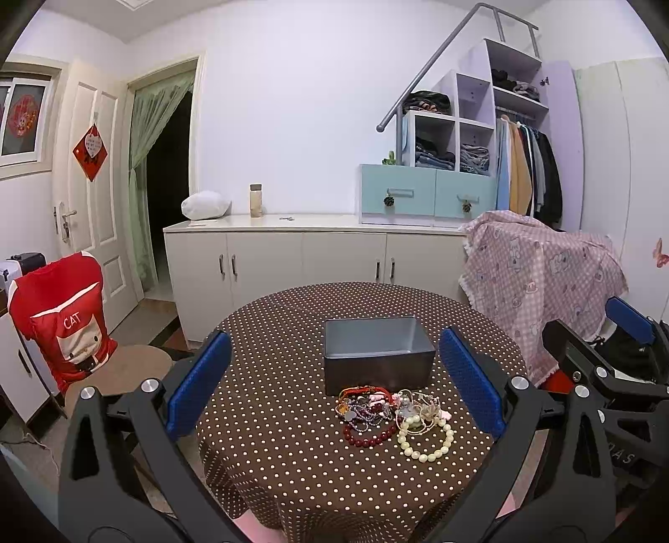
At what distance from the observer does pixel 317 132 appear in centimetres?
143.3

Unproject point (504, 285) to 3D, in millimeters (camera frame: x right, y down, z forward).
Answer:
(699, 114, 903)

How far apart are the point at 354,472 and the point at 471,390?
0.663ft

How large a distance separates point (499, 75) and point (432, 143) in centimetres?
67.2

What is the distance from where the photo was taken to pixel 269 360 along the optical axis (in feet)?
1.210

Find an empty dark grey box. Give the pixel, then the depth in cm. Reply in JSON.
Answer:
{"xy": [376, 371], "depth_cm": 29.3}

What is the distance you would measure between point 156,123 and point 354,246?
193.4 cm

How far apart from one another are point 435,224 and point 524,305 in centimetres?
62.6

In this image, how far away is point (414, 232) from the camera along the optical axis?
44.64 inches

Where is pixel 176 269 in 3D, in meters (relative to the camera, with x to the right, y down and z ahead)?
(-0.855, 0.061, 1.196)

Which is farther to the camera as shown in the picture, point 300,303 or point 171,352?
point 171,352

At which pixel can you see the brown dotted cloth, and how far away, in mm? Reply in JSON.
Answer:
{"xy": [284, 467], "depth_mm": 192}

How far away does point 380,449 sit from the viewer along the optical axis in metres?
0.218

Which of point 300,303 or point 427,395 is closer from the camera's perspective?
point 427,395

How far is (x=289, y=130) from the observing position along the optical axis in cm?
143.1

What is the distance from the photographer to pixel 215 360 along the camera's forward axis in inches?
3.57

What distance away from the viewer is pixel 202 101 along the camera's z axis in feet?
4.514

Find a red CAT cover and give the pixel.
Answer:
[62, 326]

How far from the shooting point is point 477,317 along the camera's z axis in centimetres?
48.3

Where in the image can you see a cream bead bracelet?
[426, 447]

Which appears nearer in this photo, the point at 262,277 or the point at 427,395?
the point at 427,395
